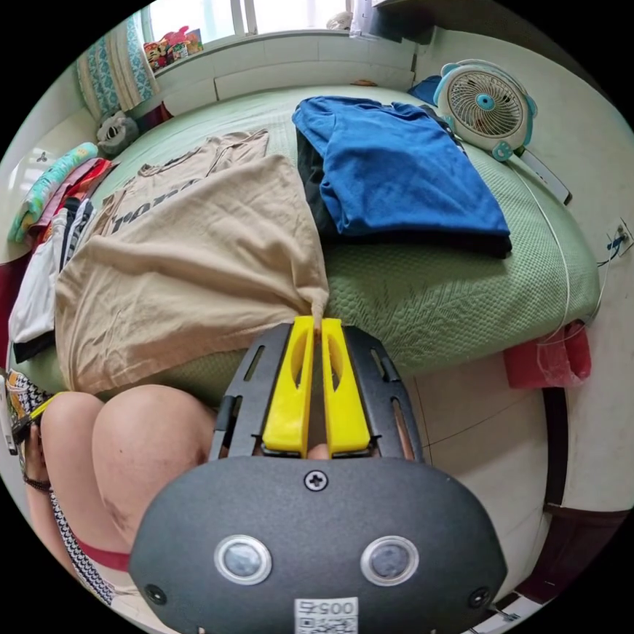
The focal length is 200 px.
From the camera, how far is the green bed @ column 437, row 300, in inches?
7.6
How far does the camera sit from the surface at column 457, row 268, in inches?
7.8
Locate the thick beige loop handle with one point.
no thick beige loop handle visible
